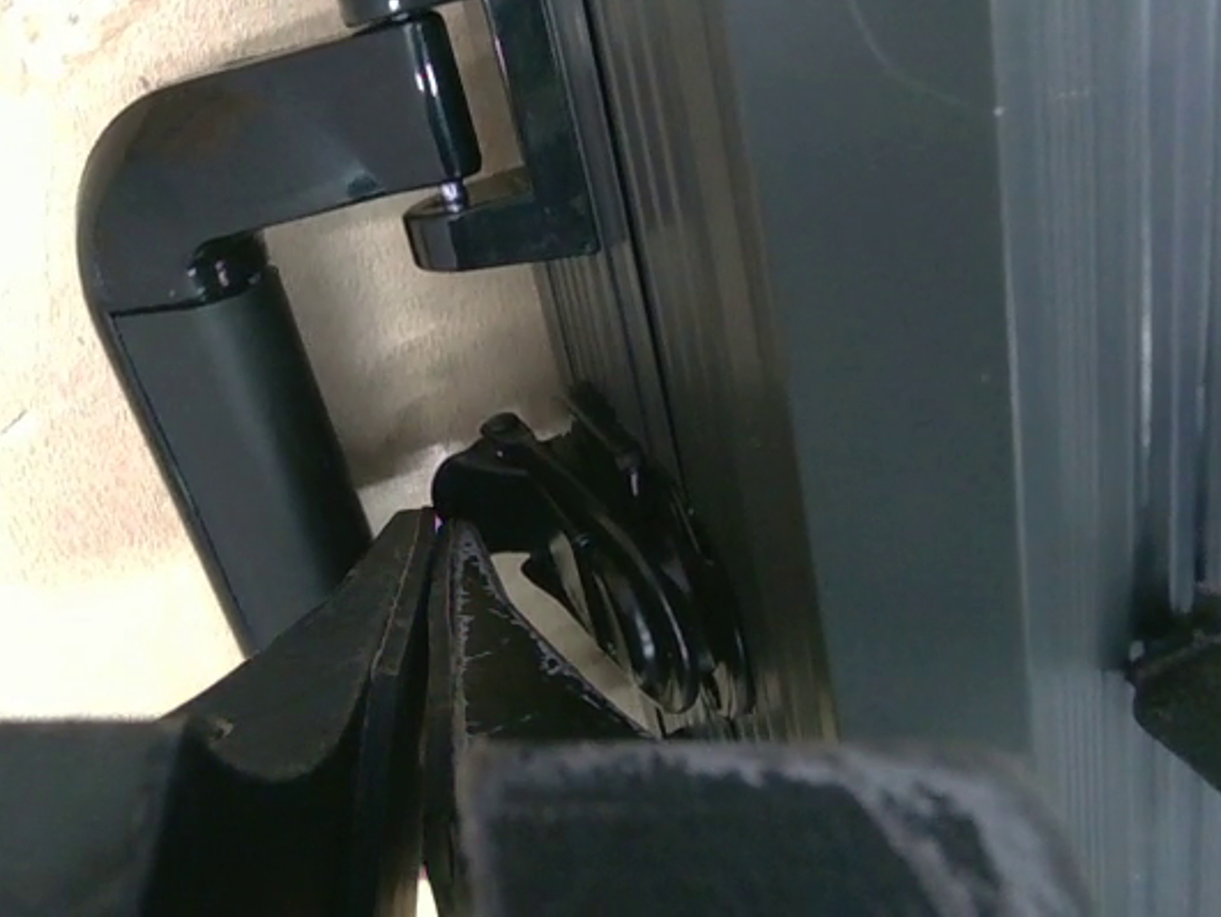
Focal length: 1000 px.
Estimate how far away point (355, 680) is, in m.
0.084
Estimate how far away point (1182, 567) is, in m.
0.075
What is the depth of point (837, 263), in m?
0.067
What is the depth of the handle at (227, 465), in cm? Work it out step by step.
Actual size ≈ 2.4 cm
Edge pixels: (171, 486), (332, 429)
Size in the image = √((332 - 171)² + (486 - 429)²) = 171 px
Depth = focal length · actual size / size in the image = 1000 · 2.4 / 171 = 14.0 cm
